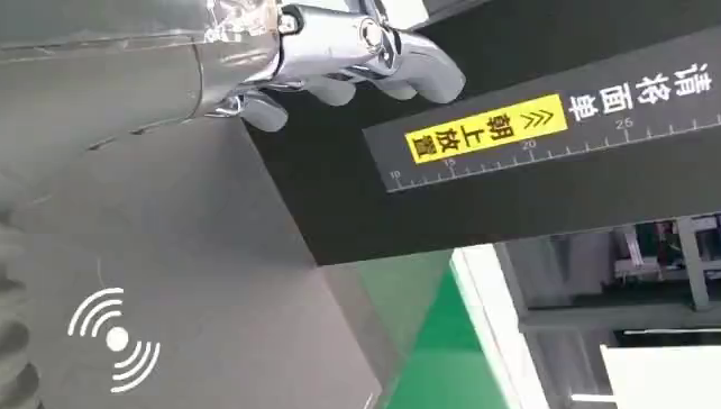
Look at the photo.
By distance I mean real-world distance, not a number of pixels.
As the crow flies, point <270, 282> to point <495, 30> is 0.21 m.
Along the optical axis, point <367, 180> is offset behind point <495, 30> by 0.07 m.
When point <270, 282> and point <166, 299> are compared by camera distance, the farther is point <270, 282>.
A straight line from point <166, 299> to point <480, 64> would be 0.21 m long.
Behind point <480, 64>, at a greater camera distance, sits point <324, 260>, by 0.12 m.
Point <636, 53> lies at roughly 0.23 m from the camera.
